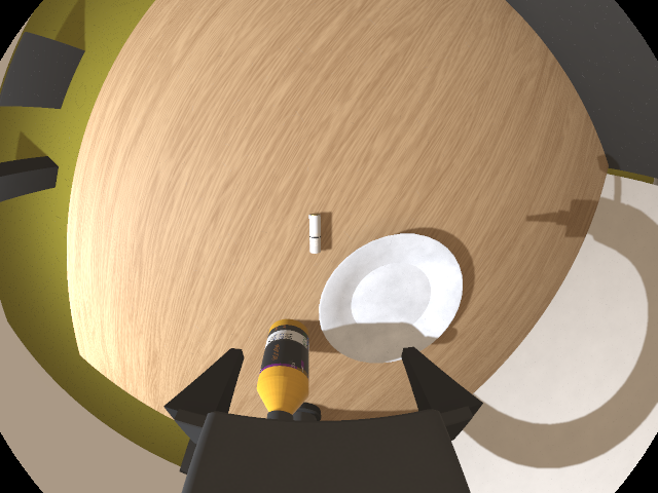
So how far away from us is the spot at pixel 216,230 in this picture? 29.8 centimeters
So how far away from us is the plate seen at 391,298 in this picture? 34.4 centimeters
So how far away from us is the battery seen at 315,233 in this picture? 29.4 centimeters
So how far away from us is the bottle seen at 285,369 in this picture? 25.0 centimeters
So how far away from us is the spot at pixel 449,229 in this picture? 31.9 centimeters
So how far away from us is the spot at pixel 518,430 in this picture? 32.3 centimeters
